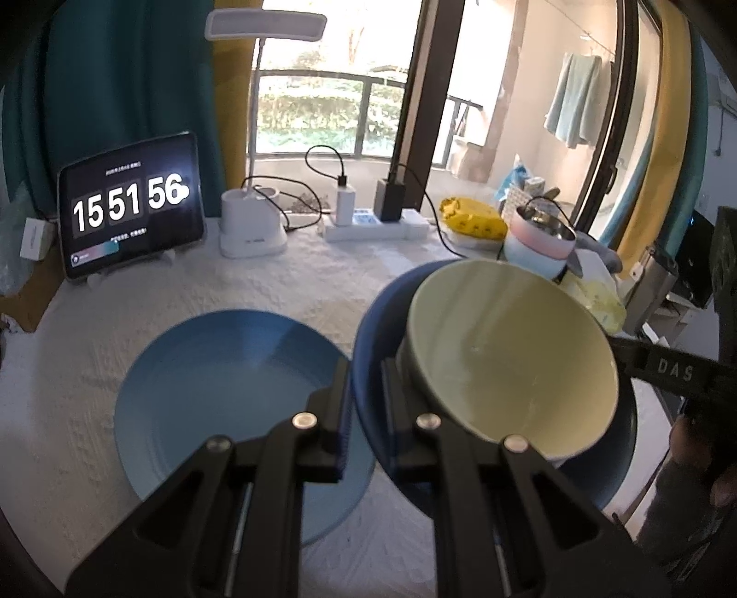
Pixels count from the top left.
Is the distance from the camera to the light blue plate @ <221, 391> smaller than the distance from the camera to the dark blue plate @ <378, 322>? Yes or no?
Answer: No
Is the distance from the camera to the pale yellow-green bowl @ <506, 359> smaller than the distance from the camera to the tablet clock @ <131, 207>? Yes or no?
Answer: Yes
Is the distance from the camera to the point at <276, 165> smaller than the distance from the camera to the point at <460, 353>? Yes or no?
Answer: No
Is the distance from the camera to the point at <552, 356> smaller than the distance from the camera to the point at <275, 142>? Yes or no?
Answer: Yes
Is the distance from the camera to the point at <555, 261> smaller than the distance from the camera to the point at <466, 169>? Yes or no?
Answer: Yes
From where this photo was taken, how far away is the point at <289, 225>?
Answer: 0.442 meters
